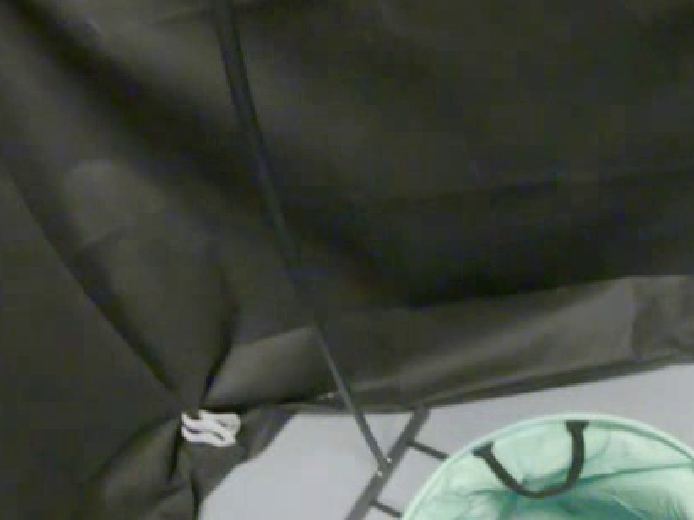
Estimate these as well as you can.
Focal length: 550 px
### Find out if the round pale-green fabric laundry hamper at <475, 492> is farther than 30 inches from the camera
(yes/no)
No.

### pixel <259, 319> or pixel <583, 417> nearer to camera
Pixel <583, 417>.

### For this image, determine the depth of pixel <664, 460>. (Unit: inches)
16.6 inches.

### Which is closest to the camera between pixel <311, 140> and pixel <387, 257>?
Pixel <311, 140>.

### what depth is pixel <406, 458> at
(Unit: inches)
39.7 inches.

